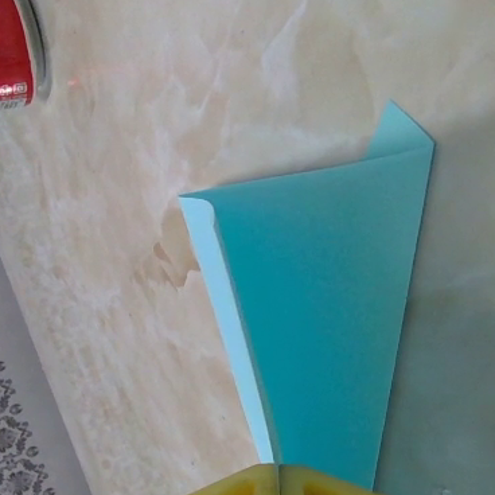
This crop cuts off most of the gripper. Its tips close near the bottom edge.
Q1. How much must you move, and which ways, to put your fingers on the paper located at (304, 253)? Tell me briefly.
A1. Travel 0.5 cm right, 3.9 cm up and 1.5 cm forward.

